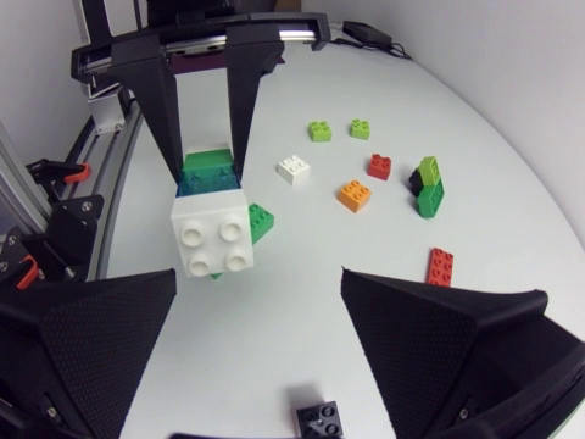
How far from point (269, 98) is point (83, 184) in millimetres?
392

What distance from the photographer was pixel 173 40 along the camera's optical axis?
12.3 cm

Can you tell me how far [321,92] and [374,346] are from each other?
0.58 metres

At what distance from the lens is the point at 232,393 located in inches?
8.18

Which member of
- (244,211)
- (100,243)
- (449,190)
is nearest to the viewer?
(244,211)

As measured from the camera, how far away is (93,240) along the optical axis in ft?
0.78

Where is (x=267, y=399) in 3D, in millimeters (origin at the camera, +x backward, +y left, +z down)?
(-209, 18, 160)

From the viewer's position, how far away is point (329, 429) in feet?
0.54

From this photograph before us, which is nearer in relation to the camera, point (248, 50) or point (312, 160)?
point (248, 50)

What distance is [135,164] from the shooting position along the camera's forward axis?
376mm

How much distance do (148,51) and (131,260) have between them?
0.24 meters

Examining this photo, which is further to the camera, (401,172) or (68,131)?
(68,131)

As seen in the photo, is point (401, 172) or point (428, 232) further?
point (401, 172)

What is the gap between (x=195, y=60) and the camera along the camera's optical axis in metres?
0.67

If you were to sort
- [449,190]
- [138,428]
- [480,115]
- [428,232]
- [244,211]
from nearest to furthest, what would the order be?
[244,211]
[138,428]
[428,232]
[449,190]
[480,115]

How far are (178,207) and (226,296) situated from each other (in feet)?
0.59

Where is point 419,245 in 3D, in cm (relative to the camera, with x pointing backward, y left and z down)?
(-33.0, -16.4, 3.5)

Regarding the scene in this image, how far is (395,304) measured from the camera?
7.7 centimetres

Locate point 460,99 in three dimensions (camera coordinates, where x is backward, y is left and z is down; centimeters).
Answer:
(-68.5, -52.9, -35.6)

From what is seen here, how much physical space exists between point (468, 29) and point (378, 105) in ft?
1.55

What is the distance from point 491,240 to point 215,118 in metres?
0.51

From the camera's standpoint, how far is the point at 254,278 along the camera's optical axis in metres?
0.28

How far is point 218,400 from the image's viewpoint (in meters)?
0.20
